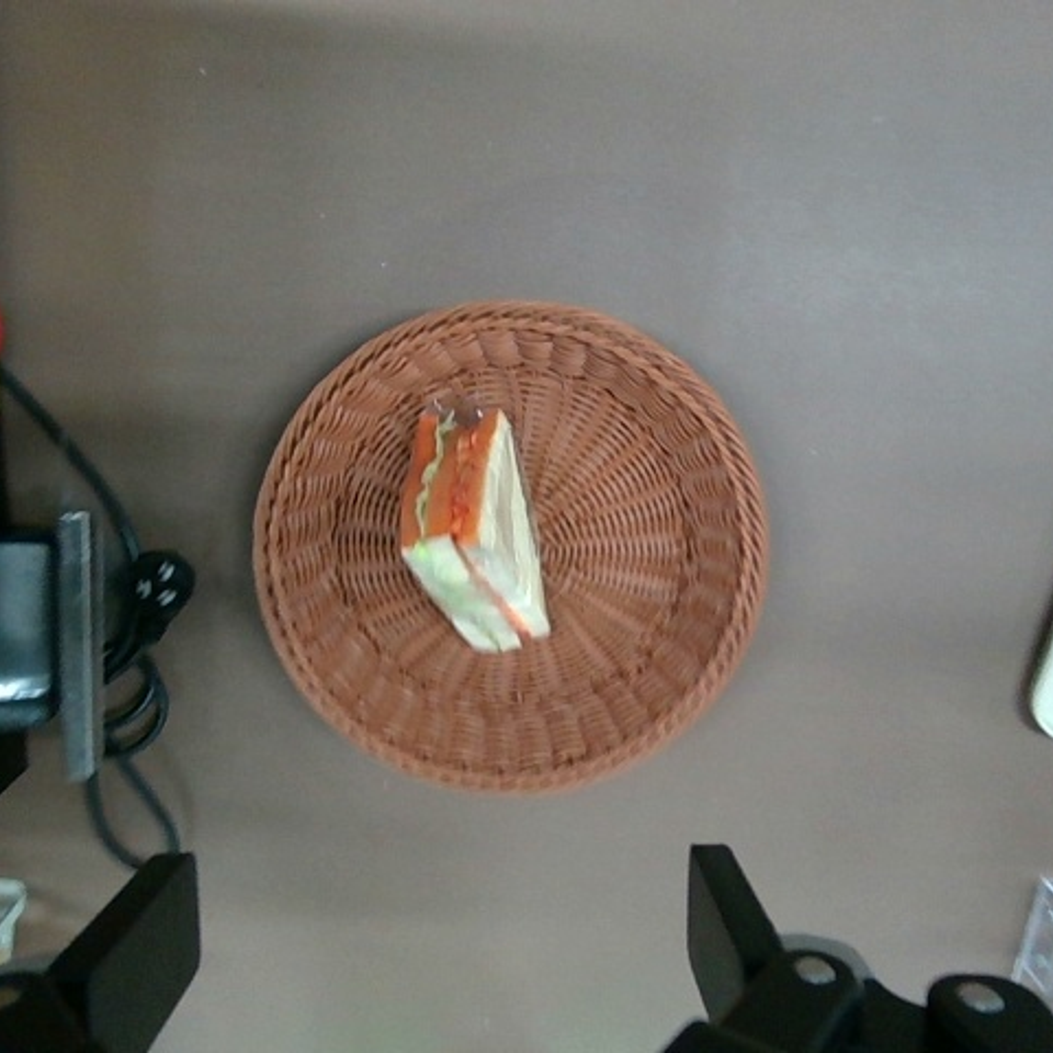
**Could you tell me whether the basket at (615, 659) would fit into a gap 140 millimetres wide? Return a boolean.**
false

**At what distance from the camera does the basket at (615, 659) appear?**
548 millimetres

